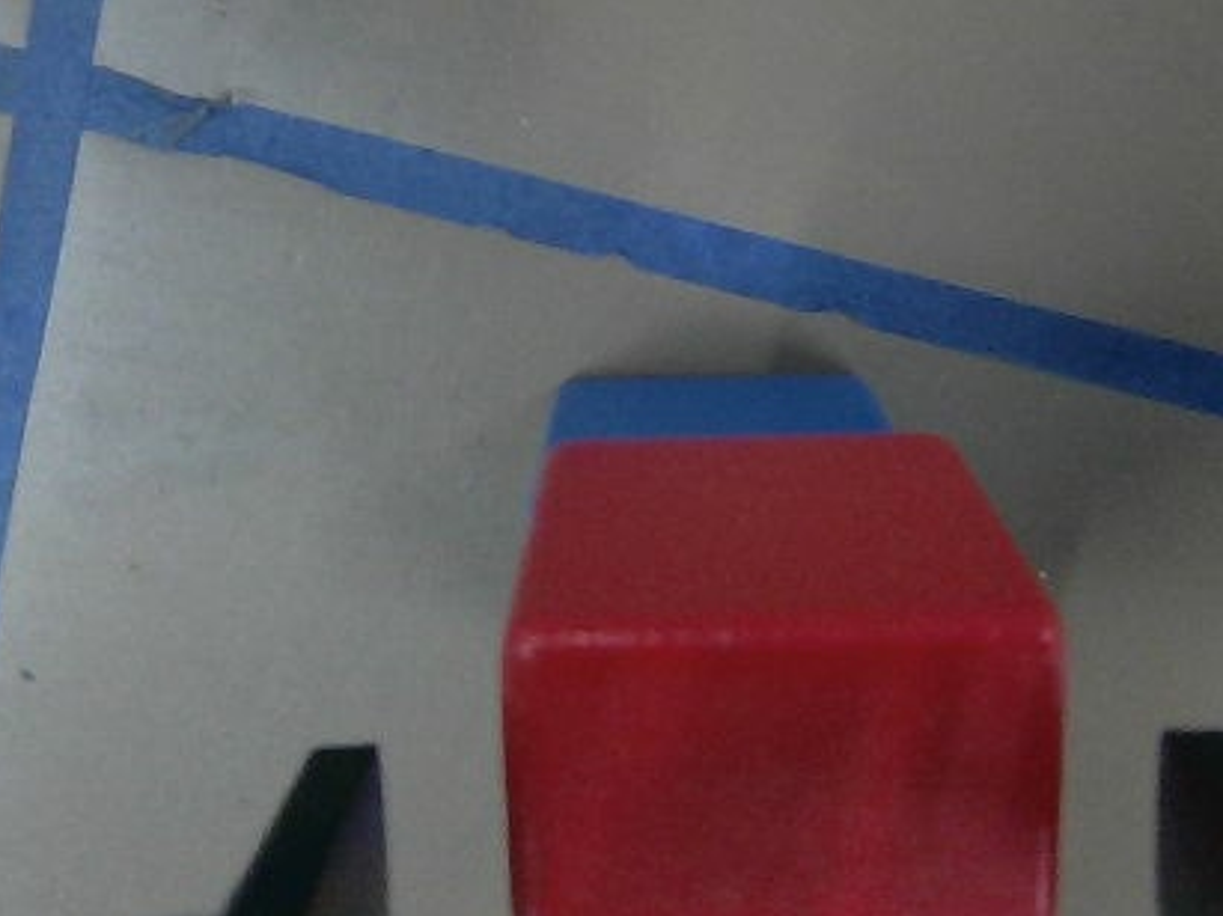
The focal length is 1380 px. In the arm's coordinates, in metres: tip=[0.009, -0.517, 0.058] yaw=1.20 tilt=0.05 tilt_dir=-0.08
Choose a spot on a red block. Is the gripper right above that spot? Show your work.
Red block: at (784, 715)
Going straight down, the gripper lands at: (762, 777)
Offset right in the picture ≈ -0.001 m
Offset up in the picture ≈ 0.024 m
Picture right, in the arm's axes = (cos(yaw), sin(yaw)) = (cos(1.20), sin(1.20)) = (0.362, 0.932)
Picture up, in the arm's axes = (-sin(yaw), cos(yaw)) = (-0.932, 0.362)
Move = offset right × picture right + offset up × picture up = -0.001 × (0.362, 0.932) + 0.024 × (-0.932, 0.362) = (-0.023, 0.008) m
Goal = tip + move = (0.009, -0.517) + (-0.023, 0.008) = (-0.014, -0.509) m
Length of the move = √((-0.023)² + 0.008²) = 0.024 m
Lined up (within 0.02 m)? 0.024 ≥ 0.02, so no
